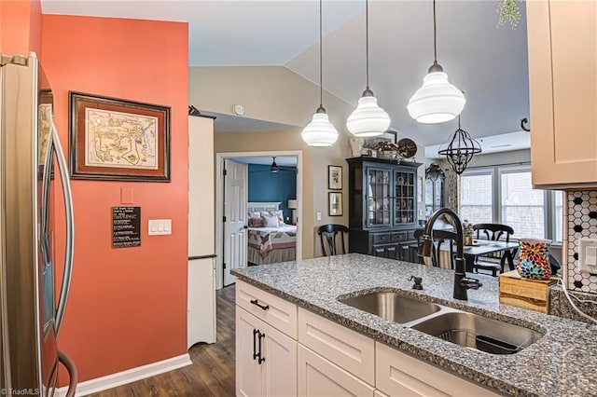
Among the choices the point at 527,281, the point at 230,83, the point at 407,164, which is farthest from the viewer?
the point at 407,164

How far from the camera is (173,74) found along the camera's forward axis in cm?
261

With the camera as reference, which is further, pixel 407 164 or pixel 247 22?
pixel 407 164

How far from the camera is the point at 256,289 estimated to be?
5.89 feet

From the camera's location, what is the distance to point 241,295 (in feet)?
6.38

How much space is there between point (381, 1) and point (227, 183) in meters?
3.04

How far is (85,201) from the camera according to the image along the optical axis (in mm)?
2254

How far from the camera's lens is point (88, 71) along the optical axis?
2.28 meters

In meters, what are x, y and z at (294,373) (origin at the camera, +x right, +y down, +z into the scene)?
(-0.02, 0.81, 1.49)

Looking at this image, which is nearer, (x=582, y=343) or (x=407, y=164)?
(x=582, y=343)

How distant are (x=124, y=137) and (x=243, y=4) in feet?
4.46

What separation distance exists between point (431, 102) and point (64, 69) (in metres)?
2.38

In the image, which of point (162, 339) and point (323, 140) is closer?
point (323, 140)

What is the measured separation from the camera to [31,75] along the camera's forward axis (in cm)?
98

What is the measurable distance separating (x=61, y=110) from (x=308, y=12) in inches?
81.3

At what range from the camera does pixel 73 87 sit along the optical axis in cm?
223

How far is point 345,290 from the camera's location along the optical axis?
5.18ft

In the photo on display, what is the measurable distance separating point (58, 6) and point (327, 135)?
6.55 ft

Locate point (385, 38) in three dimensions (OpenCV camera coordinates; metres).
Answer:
(0.93, -1.71, 3.45)

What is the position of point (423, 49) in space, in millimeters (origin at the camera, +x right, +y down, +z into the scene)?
(1341, -1602, 3469)

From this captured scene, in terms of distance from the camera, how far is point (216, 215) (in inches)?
188

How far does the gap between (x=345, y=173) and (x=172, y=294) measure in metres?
3.17

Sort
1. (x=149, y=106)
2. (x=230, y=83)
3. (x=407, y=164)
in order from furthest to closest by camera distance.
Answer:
1. (x=407, y=164)
2. (x=230, y=83)
3. (x=149, y=106)
